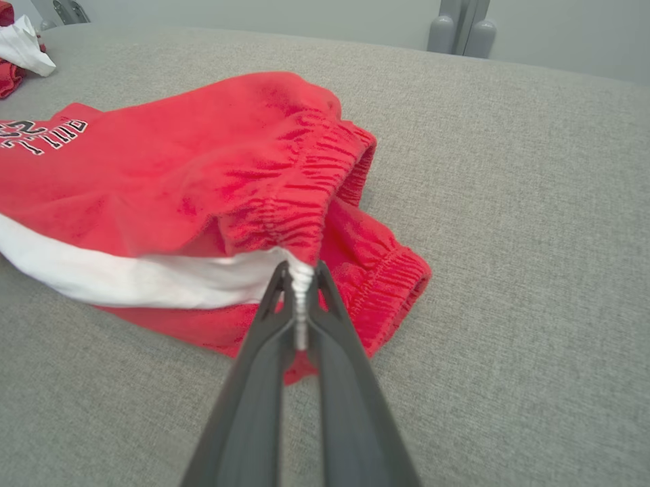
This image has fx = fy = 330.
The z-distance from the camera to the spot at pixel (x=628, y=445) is 15 centimetres.
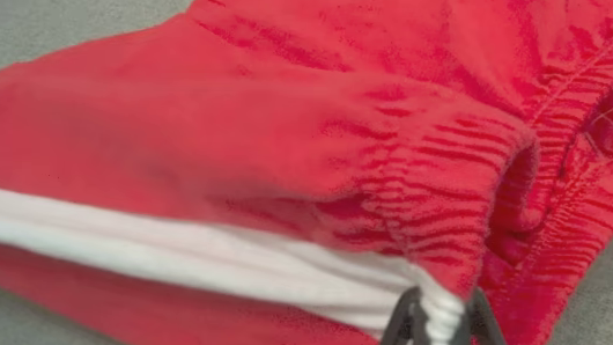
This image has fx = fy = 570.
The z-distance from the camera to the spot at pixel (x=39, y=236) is 17 centimetres.
